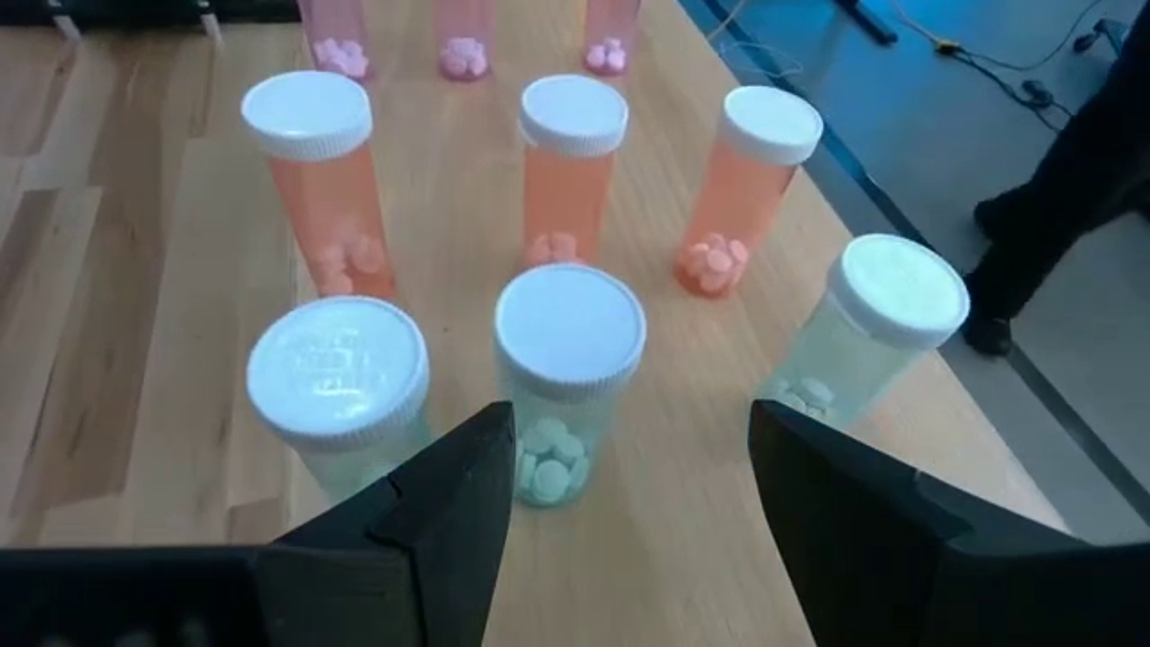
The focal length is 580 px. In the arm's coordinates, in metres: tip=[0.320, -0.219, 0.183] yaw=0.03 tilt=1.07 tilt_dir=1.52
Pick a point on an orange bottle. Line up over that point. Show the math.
Orange bottle: at (768, 133)
Where the gripper would land: (603, 516)
Error right in the image ≈ 0.033 m
Error up in the image ≈ 0.076 m
Image right, in the arm's axes = (cos(yaw), sin(yaw)) = (cos(0.03), sin(0.03)) = (1.000, 0.030)
Image up, in the arm's axes = (-sin(yaw), cos(yaw)) = (-0.030, 1.000)
Move = error right · image right + error up · image up = 0.033 · (1.000, 0.030) + 0.076 · (-0.030, 1.000) = (0.031, 0.077) m
Goal = tip + move = (0.320, -0.219) + (0.031, 0.077) = (0.351, -0.142) m
Distance to move = √(0.031² + 0.077²) = 0.083 m
Lined up before the move (within 0.02 m)? 0.083 ≥ 0.02, so no
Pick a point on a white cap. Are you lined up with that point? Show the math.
White cap: at (306, 108)
Where the gripper would land: (603, 516)
Error right in the image ≈ -0.076 m
Error up in the image ≈ 0.062 m
Image right, in the arm's axes = (cos(yaw), sin(yaw)) = (cos(0.03), sin(0.03)) = (1.000, 0.030)
Image up, in the arm's axes = (-sin(yaw), cos(yaw)) = (-0.030, 1.000)
Move = error right · image right + error up · image up = -0.076 · (1.000, 0.030) + 0.062 · (-0.030, 1.000) = (-0.078, 0.060) m
Goal = tip + move = (0.320, -0.219) + (-0.078, 0.060) = (0.242, -0.159) m
Distance to move = √((-0.078)² + 0.060²) = 0.098 m
Lined up (within 0.02 m)? 0.098 ≥ 0.02, so no
